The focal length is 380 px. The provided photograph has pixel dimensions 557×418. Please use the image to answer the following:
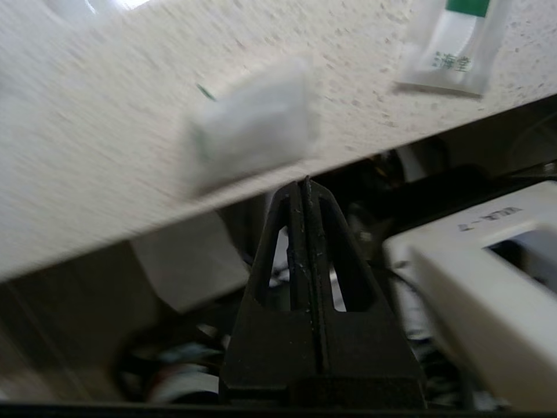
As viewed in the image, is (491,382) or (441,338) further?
(441,338)

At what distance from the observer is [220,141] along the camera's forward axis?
24.5 centimetres

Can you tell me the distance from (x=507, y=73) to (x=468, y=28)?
0.150ft

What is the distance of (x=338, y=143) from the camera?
0.258m

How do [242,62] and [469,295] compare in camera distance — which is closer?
[242,62]

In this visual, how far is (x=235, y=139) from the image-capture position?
9.65 inches

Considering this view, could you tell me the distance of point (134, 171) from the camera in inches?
9.59

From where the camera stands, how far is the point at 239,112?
0.240m

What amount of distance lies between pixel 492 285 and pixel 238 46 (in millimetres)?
258

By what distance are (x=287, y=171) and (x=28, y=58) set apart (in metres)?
0.167

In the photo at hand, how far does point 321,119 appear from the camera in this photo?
9.85 inches

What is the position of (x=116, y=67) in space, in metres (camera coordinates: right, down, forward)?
(-0.096, -0.083, 0.221)

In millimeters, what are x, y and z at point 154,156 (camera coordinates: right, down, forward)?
(-80, -34, 242)

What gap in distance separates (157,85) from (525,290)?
29.6 cm

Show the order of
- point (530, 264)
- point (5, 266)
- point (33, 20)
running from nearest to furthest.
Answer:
1. point (33, 20)
2. point (5, 266)
3. point (530, 264)

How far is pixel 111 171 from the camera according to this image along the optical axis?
24.2 centimetres

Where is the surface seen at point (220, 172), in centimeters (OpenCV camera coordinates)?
(-3.9, -2.5, 25.2)

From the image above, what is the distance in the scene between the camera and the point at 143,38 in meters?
0.217

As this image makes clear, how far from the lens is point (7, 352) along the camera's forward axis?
633mm

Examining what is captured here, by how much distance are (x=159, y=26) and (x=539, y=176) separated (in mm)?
403

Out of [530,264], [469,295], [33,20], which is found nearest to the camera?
[33,20]

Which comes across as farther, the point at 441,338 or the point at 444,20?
the point at 441,338

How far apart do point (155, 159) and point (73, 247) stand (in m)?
0.085
